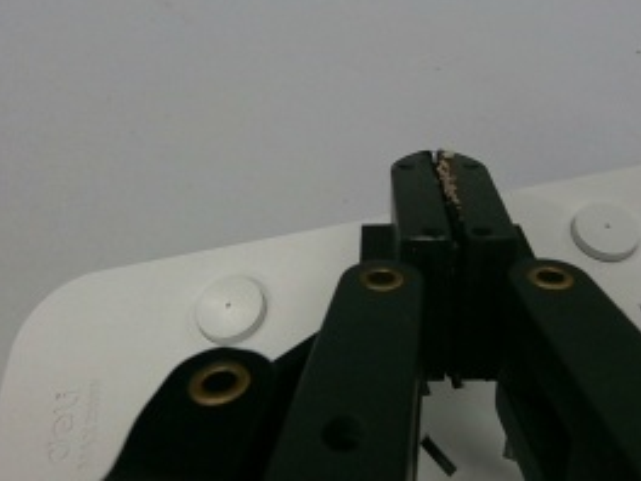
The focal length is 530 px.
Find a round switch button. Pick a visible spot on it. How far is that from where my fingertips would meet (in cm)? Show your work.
Where the fingertips would meet: pixel (429, 220), depth ≈ 11.2 cm
Round switch button: pixel (229, 304), depth ≈ 11.2 cm
Forward = object depth - fingertip depth = 11.2 - 11.2 = 0.0 cm
Right of the fingertips ≈ -4.2 cm
Down from the fingertips ≈ 1.8 cm
Distance = sqrt(forward^2 + right^2 + down^2) = sqrt(0.0^2 + (-4.2)^2 + 1.8^2) = 4.6 cm
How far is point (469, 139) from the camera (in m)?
0.187
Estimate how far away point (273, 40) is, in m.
0.233
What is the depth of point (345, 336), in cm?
6.2
